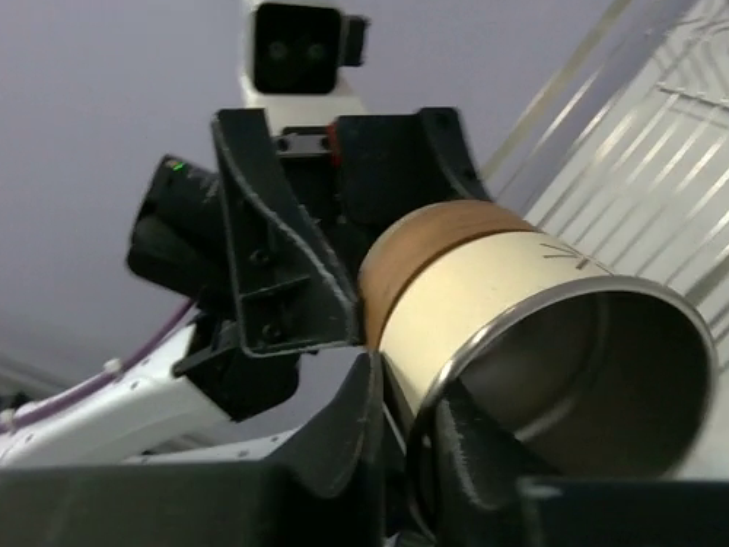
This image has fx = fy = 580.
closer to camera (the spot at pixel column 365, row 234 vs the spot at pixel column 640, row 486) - The spot at pixel column 640, row 486
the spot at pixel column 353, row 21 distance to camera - 270 millimetres
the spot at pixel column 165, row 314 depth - 698 millimetres
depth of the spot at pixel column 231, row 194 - 231 millimetres
